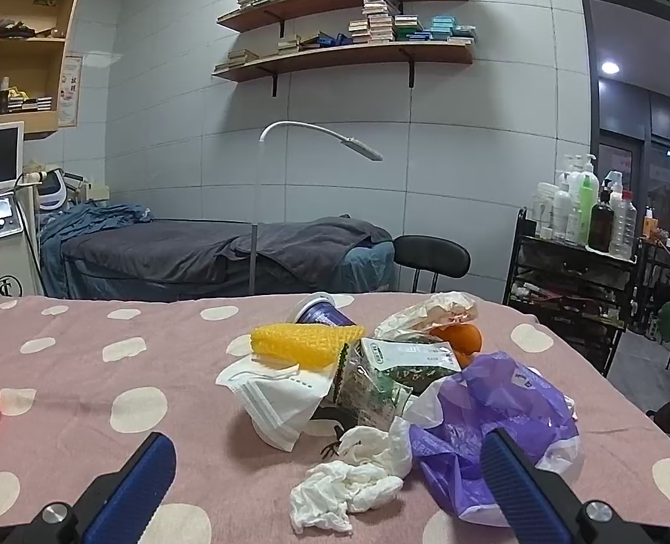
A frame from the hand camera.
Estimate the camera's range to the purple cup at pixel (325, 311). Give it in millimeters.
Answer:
415 mm.
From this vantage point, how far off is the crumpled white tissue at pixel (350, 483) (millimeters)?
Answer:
Roughly 224 mm from the viewpoint.
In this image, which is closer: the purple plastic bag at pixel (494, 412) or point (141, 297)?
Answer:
It looks like the purple plastic bag at pixel (494, 412) is nearer.
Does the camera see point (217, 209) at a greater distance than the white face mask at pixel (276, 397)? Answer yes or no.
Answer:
Yes
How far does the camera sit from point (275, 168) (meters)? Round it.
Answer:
Somewhere near 1.79 m.
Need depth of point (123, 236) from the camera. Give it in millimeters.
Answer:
It's about 1585 mm away.
